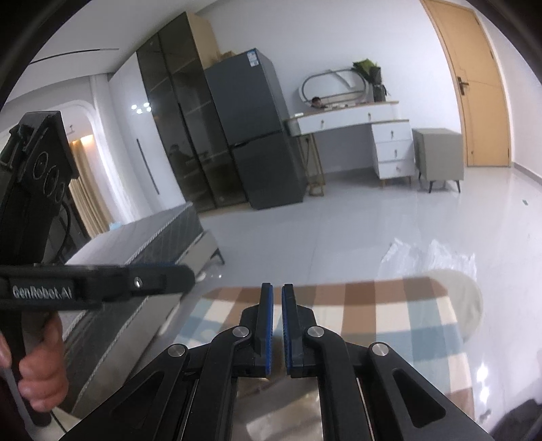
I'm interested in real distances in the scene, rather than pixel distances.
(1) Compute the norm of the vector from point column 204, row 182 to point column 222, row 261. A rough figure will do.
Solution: 1.1 meters.
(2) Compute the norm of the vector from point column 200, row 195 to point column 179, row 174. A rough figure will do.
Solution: 0.3 meters.
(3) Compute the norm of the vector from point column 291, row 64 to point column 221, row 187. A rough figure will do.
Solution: 1.4 meters.
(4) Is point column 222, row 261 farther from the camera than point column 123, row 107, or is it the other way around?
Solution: Point column 123, row 107.
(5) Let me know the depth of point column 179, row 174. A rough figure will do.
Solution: 2.0 meters.
